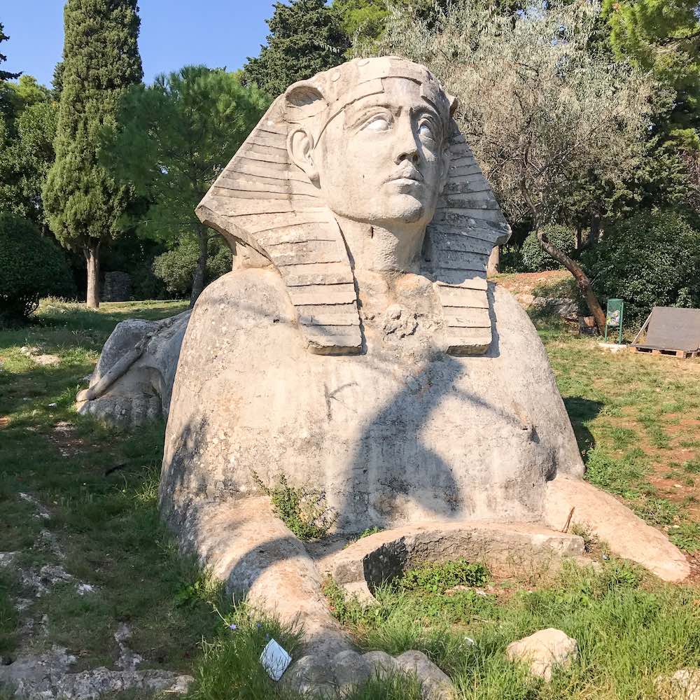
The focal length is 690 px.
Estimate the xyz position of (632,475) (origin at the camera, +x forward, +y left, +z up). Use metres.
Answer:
(5.51, -2.24, -1.00)

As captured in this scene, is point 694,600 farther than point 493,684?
Yes

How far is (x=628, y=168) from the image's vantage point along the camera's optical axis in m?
16.0

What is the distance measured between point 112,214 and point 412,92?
17.6m

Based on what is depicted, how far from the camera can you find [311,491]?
12.3 feet

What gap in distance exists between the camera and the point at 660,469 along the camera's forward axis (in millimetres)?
5867

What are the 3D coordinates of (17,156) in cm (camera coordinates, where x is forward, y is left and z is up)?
(2183, 1044, 609)

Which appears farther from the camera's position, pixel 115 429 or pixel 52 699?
pixel 115 429

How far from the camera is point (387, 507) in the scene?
12.3 ft

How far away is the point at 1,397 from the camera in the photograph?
26.3 feet

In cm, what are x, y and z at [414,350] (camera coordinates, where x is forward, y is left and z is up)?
(411, -38, 0)

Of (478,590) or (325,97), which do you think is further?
(325,97)

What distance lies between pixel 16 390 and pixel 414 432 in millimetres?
6330

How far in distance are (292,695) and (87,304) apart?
19.5 metres

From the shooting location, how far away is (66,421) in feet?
23.5

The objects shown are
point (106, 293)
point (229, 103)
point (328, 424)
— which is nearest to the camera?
point (328, 424)

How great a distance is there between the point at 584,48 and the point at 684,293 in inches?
238

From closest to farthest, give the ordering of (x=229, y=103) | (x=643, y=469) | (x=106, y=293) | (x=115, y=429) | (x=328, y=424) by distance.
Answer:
1. (x=328, y=424)
2. (x=643, y=469)
3. (x=115, y=429)
4. (x=229, y=103)
5. (x=106, y=293)

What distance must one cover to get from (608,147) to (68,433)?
39.3 ft

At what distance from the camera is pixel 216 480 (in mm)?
3828

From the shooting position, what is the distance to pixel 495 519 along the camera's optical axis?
385 centimetres

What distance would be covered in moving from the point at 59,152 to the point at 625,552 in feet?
65.7

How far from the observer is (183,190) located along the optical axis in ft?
51.8
